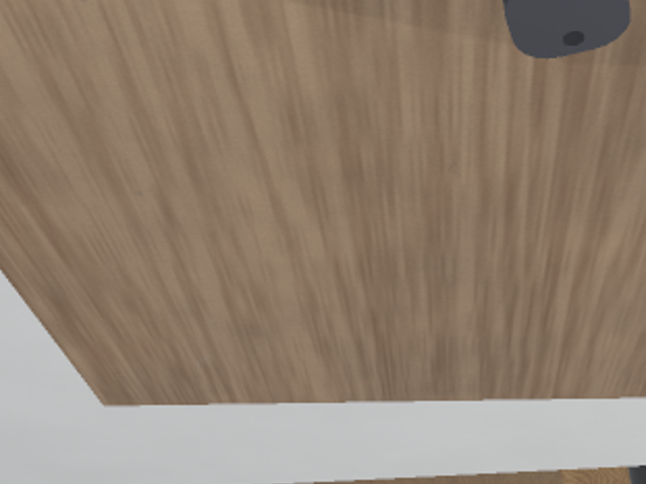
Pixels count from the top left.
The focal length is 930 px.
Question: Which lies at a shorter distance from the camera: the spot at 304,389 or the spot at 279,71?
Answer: The spot at 279,71

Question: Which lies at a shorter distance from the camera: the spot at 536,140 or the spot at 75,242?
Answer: The spot at 536,140

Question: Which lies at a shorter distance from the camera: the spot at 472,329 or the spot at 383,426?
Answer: The spot at 472,329

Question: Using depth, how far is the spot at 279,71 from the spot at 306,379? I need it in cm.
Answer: 15.3 cm

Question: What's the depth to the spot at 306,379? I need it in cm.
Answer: 31.4 cm

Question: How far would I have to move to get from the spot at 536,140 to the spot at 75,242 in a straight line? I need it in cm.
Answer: 12.0 cm

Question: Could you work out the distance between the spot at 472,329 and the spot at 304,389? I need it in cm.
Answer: 7.0 cm

